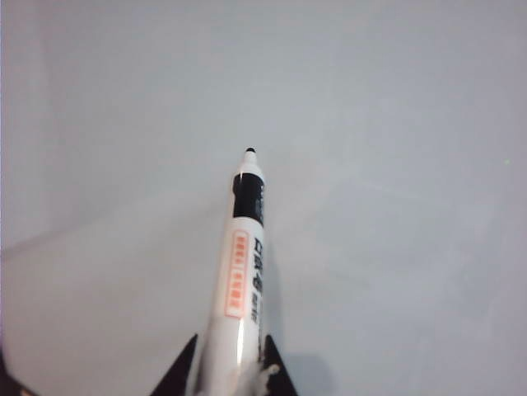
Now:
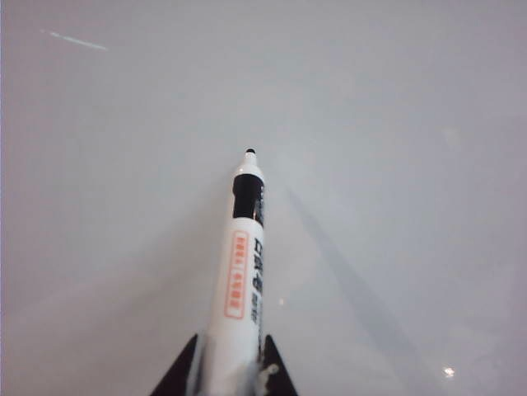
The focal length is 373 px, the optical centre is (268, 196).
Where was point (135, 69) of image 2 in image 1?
[142, 107]
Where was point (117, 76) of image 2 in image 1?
[133, 110]
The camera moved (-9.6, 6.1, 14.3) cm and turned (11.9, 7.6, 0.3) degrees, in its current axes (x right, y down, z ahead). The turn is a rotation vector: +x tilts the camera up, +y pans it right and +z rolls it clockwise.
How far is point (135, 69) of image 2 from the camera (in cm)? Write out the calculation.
Match in image 1: (142, 107)
Lens distortion: small
Corrected for the turn = (142, 107) rotated by (-11.9, -7.6, -0.3) degrees = (88, 184)
Disparity in y = 184 - 69 = 115 px
Pixels from centre = 184 - 196 = -12 px
Depth = (focal length * move down - pixels from centre * move ahead) / disparity = (373 * 6.1 - (-12) * 14.3) / 115 = (2275.3 - (-171.6)) / 115 = 2446.9 / 115 = 21.3 cm
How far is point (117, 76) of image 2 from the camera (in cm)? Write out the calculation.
Match in image 1: (133, 110)
Lens distortion: small
Corrected for the turn = (133, 110) rotated by (-11.9, -7.6, -0.3) degrees = (78, 187)
Disparity in y = 187 - 76 = 111 px
Pixels from centre = 187 - 196 = -9 px
Depth = (focal length * move down - pixels from centre * move ahead) / disparity = (373 * 6.1 - (-9) * 14.3) / 111 = (2275.3 - (-128.7)) / 111 = 2404 / 111 = 21.7 cm
